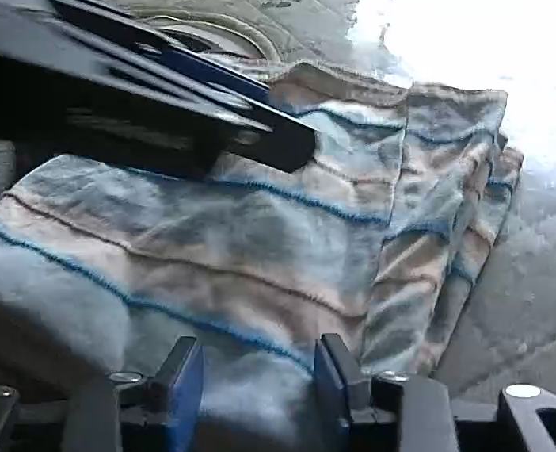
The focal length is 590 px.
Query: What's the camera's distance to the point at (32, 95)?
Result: approx. 10.9 centimetres
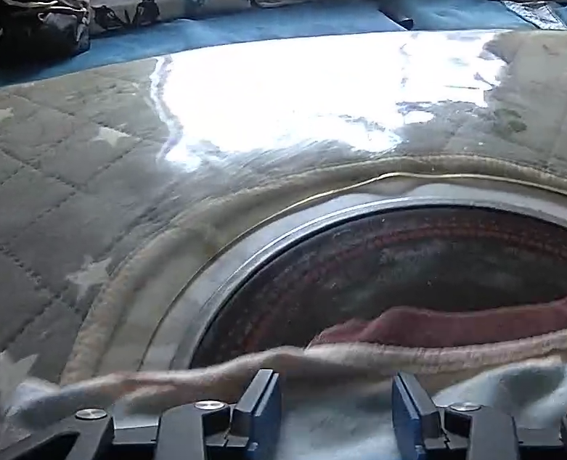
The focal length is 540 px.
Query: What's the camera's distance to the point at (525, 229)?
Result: approx. 24.5 centimetres
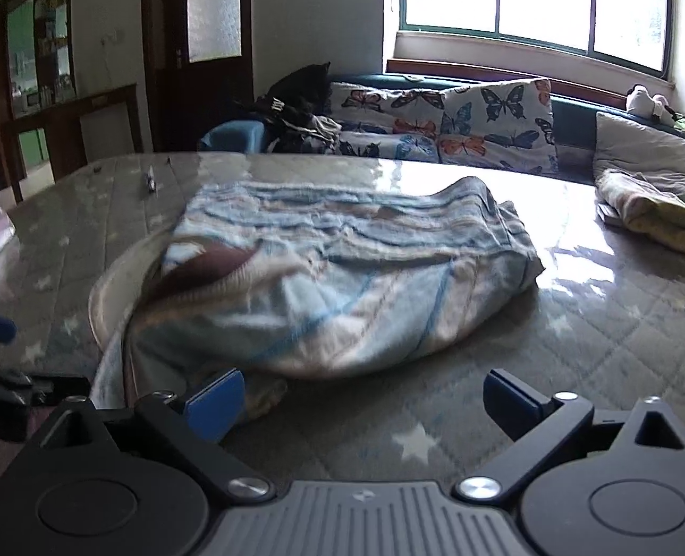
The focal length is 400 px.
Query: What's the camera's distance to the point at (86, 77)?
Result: approx. 237.9 centimetres
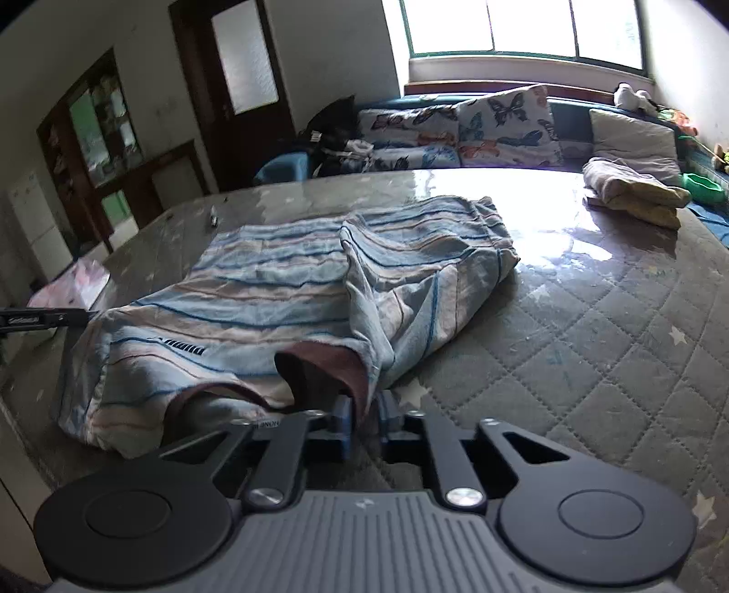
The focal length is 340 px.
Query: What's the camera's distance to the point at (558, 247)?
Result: approx. 32.8 centimetres
